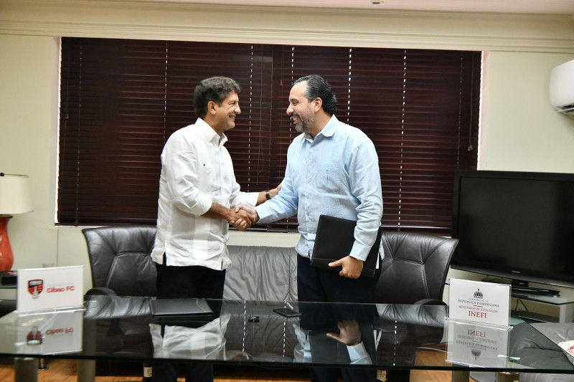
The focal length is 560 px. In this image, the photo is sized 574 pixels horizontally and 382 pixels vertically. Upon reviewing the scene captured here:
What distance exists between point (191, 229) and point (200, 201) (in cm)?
16

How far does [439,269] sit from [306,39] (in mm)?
1966

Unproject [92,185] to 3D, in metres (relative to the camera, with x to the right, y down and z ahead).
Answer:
(-1.51, -0.04, 4.39)

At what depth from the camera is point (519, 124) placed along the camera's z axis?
14.1 feet

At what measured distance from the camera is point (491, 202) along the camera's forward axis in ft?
13.1

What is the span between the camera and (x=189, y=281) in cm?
261

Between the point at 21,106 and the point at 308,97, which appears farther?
the point at 21,106

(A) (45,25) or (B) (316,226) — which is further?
(A) (45,25)

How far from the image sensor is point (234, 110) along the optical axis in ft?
9.14

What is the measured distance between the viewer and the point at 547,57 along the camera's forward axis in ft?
14.1

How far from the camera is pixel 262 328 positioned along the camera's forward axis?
6.17 ft

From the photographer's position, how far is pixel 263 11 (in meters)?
4.27

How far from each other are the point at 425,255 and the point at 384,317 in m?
1.84

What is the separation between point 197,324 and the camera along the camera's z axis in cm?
188

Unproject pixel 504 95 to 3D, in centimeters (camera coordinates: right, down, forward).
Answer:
(165, -73, 430)

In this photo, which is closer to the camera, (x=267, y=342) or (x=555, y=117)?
(x=267, y=342)

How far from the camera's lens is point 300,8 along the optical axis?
424cm

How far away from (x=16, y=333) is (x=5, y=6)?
3277 mm

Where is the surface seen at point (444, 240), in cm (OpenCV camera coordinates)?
(106, 33, 378)

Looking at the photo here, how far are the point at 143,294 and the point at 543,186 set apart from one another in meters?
2.83

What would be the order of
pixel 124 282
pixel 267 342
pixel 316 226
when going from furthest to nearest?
pixel 124 282
pixel 316 226
pixel 267 342

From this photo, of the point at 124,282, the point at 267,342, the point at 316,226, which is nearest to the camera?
the point at 267,342

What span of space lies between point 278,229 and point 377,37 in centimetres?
167
